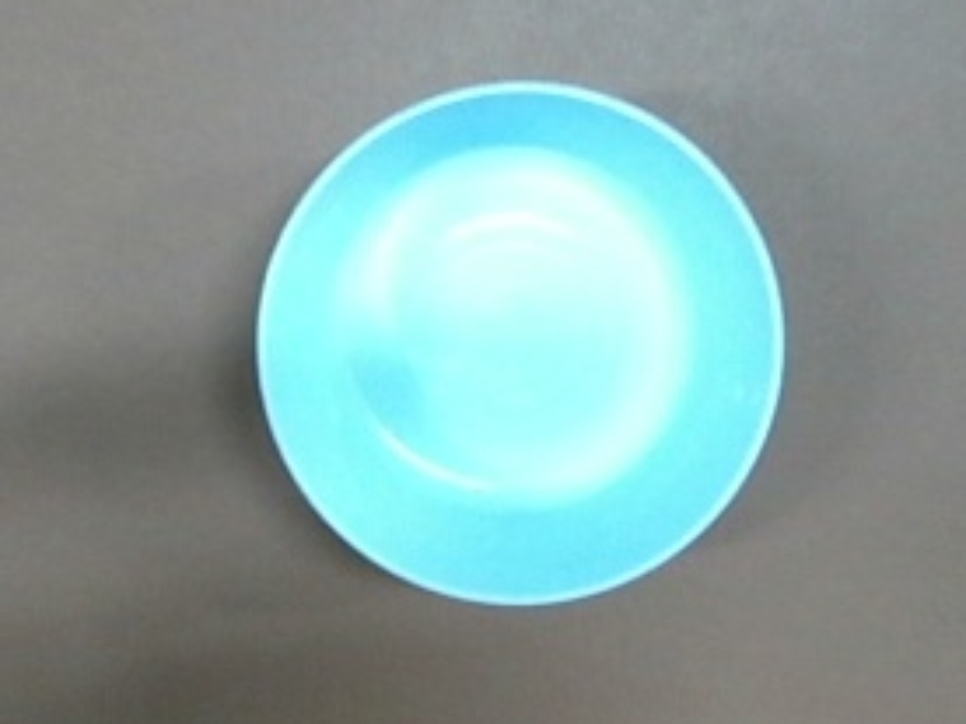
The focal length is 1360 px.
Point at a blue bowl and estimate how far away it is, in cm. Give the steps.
Position in the image: (516, 320)
Edges: (260, 344), (782, 344)
Size in pixels = 782 - 260 = 522 px
True size ≈ 12.9 cm
Distance = focal length × true size / size in pixels = 1360 × 12.9 / 522 = 33.6 cm
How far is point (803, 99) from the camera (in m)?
0.340
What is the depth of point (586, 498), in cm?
35.1
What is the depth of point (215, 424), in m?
0.353
